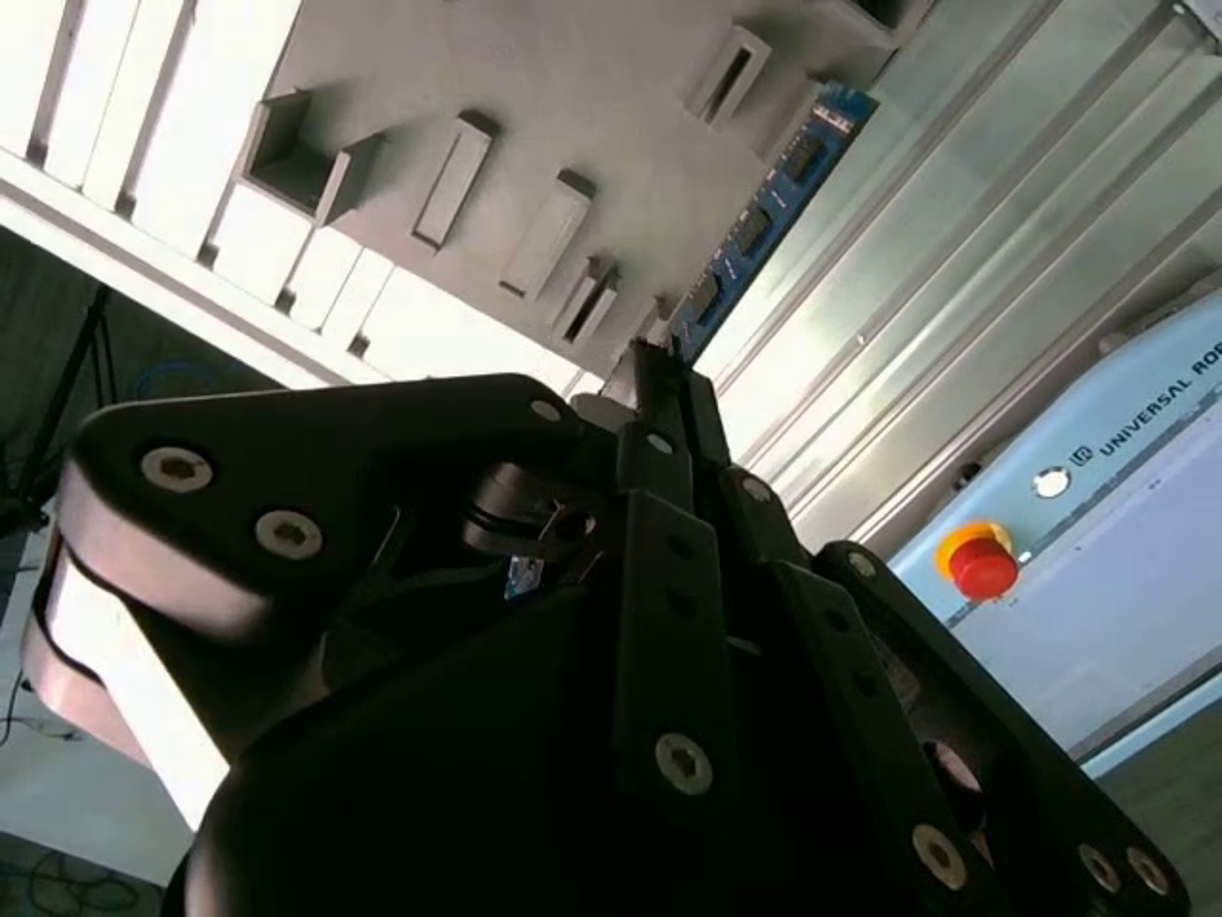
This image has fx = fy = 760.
Question: Determine the 3D coordinates of the red button in the camera frame, defined as x right, y up, z backward, and express them in m.
Answer: (0.175, -0.052, -0.352)

